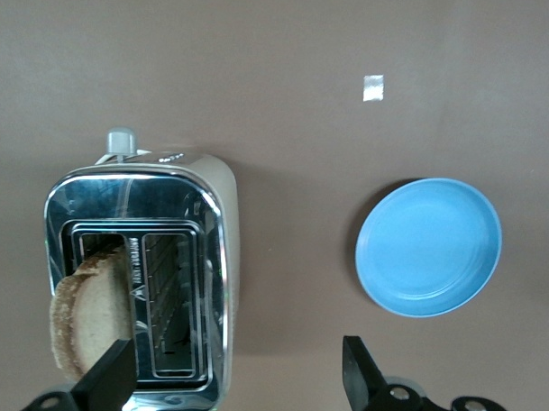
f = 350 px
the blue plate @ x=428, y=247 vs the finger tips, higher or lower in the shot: higher
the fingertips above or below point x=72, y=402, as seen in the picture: above
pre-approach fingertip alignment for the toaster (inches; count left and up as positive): [1.3, 2.1]
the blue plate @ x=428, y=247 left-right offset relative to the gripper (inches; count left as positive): -9.5
